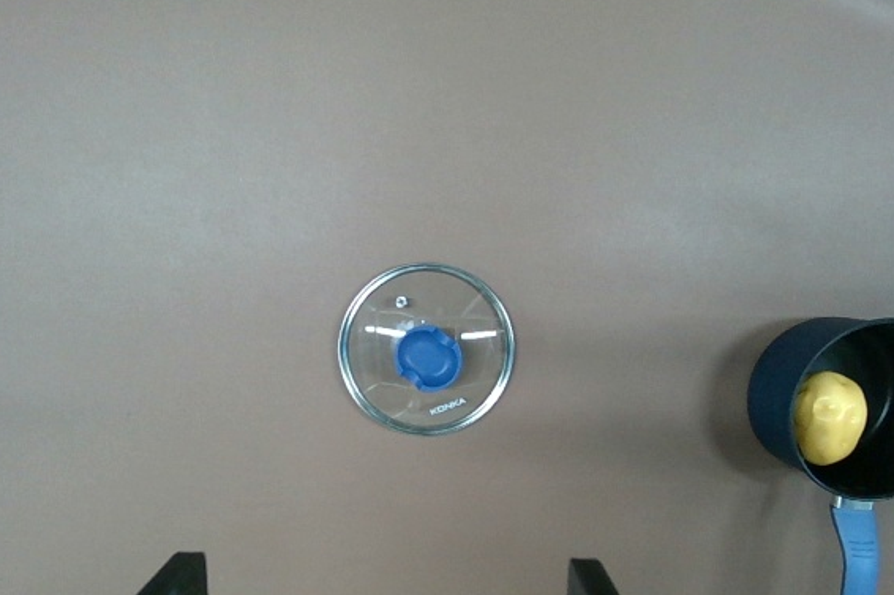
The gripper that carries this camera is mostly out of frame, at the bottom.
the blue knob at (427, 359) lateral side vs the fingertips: Right
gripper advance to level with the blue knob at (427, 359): 16 in
